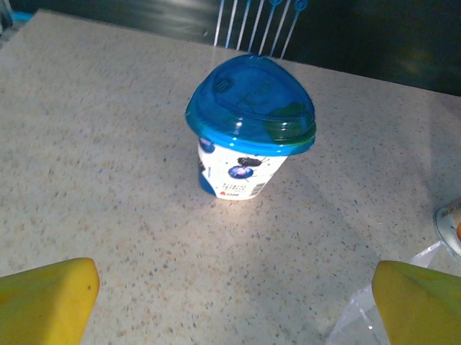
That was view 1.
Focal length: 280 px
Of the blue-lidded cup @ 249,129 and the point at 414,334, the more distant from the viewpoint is the blue-lidded cup @ 249,129.
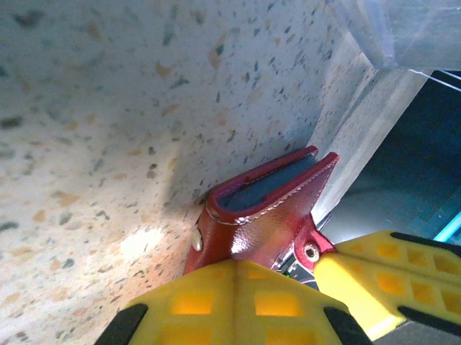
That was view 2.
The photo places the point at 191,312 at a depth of 7.1 centimetres.
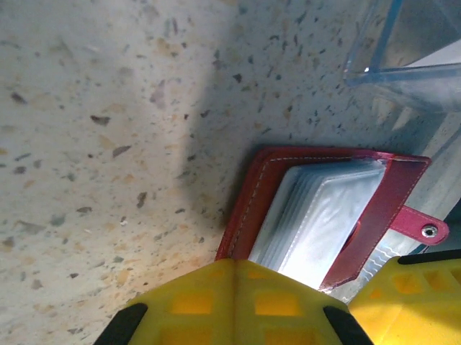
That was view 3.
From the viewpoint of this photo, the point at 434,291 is 11.2 centimetres away.
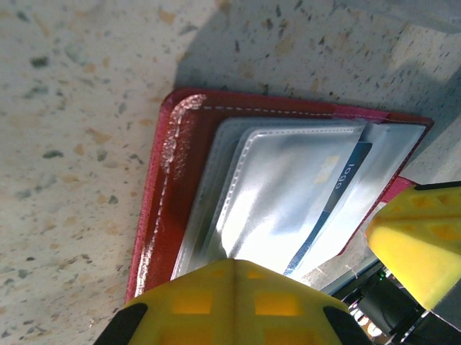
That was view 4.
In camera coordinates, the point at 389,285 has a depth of 39.2 centimetres.
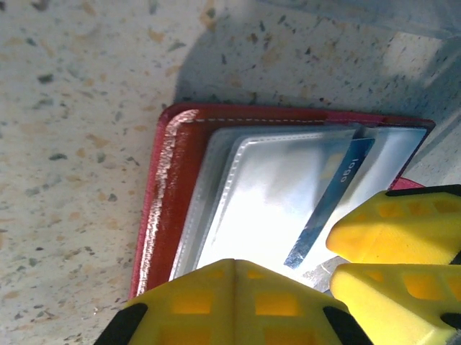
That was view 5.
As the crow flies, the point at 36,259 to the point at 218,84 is 6.1 centimetres.
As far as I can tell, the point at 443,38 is 11.4 centimetres from the camera.
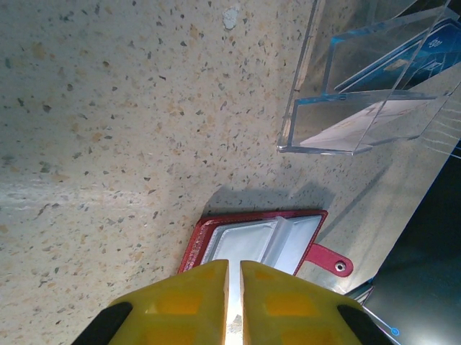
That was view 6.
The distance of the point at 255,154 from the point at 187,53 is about 7.4 centimetres.
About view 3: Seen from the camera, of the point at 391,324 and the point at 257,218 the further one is the point at 391,324.
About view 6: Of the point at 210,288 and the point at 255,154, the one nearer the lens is the point at 210,288.
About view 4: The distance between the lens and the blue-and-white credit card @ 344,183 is 11.3 centimetres.
